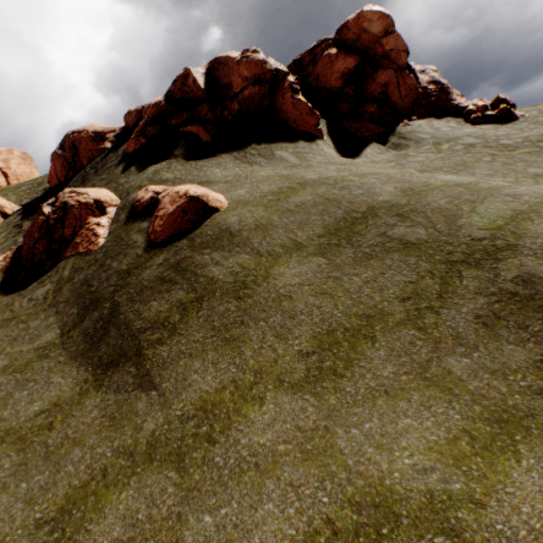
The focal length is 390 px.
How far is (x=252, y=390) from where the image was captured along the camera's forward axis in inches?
325

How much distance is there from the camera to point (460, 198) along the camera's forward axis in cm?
1316

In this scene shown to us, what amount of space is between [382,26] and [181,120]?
600 inches

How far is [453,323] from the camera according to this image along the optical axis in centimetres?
937

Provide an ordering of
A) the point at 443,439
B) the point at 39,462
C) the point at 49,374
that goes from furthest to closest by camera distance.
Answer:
the point at 49,374, the point at 39,462, the point at 443,439

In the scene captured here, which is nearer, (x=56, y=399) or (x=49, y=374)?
(x=56, y=399)

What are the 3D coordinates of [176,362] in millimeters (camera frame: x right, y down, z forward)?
(-2288, 2180, 9180)

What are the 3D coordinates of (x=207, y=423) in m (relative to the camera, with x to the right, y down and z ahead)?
(-1.30, 3.03, 7.67)

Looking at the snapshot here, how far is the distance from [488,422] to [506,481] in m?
1.16

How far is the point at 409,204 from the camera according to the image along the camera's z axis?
13.3 meters

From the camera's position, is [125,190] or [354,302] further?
[125,190]

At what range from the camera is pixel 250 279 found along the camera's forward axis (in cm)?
1111

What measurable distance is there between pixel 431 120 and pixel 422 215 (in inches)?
729

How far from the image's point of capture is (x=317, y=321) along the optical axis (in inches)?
385

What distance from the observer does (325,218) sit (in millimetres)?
13325

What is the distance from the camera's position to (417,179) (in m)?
15.5

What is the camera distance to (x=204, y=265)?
465 inches

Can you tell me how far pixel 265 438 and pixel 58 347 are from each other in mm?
7732

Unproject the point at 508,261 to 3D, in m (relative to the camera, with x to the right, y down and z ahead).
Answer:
(5.94, -0.26, 10.39)

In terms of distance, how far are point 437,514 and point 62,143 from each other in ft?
109

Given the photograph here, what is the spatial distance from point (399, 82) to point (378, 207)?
18.6 meters

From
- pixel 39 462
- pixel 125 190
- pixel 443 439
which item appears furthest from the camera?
pixel 125 190

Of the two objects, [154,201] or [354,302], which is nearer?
[354,302]
